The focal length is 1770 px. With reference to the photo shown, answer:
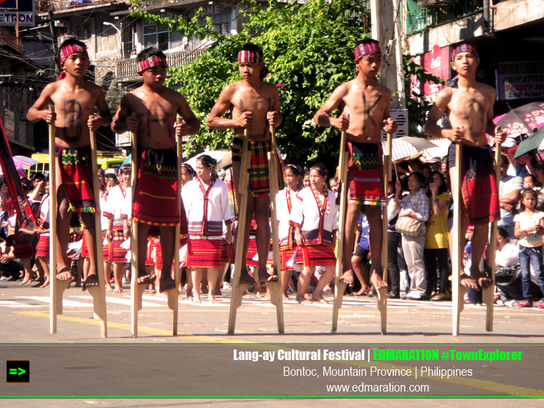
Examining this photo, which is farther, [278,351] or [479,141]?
[479,141]

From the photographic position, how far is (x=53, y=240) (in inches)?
639

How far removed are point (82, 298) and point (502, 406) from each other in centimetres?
1923

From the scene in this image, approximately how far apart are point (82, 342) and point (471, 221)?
4.32 metres

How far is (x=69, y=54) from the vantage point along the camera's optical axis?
16.6m

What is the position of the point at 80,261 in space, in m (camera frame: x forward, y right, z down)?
(34.37, -3.71, 1.12)

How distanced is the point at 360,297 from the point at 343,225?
13413 mm

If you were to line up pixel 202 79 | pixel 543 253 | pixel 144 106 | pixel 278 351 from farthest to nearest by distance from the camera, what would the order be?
pixel 202 79 → pixel 543 253 → pixel 144 106 → pixel 278 351

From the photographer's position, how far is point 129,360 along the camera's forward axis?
12.6 metres

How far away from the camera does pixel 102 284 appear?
1664 cm

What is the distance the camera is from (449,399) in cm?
1010

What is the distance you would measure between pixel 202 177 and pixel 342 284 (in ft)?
38.3

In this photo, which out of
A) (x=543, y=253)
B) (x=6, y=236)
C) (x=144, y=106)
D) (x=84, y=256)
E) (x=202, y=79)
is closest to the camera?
(x=144, y=106)

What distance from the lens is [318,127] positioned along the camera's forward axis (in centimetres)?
4147

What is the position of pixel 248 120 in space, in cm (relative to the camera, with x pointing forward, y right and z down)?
(1656, -22, -78)

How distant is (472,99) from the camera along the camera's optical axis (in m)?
17.1

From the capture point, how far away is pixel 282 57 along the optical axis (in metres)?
41.5

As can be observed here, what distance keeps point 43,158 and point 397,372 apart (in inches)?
2517

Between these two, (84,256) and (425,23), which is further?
(425,23)

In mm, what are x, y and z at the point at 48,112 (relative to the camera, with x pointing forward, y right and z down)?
(15828, -1998, -816)

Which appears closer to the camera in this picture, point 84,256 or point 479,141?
point 479,141

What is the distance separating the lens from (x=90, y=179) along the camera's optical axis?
657 inches

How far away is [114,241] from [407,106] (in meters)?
10.1
